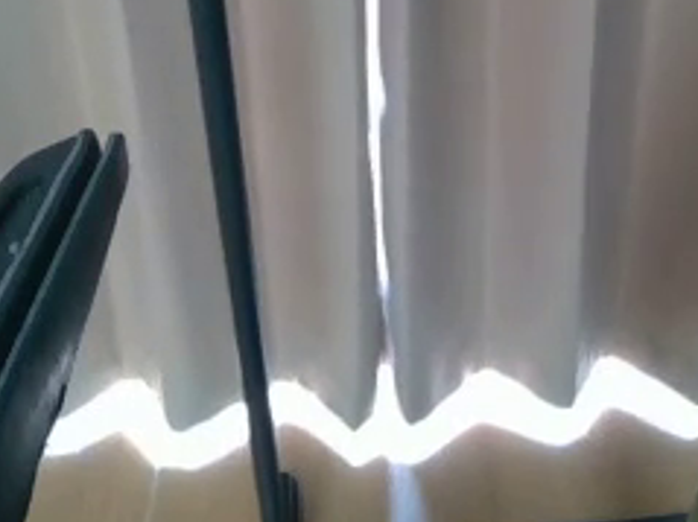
Question: Range to the spot at pixel 454,290, in millimeters? Roughly is fine.
Answer: Approximately 1087 millimetres.

Question: Quick one: depth of the spot at pixel 588,316, in millimeters? Roughly is fine.
Answer: Approximately 1135 millimetres.

Question: Estimate the distance from the camera to the spot at pixel 173,438. [millimeters] Roughly is fine.
Answer: Approximately 1221 millimetres.

Question: So how far away from us is the spot at pixel 167,336 in this picture, in millimeters? Roughly is fine.
Answer: Approximately 1113 millimetres.

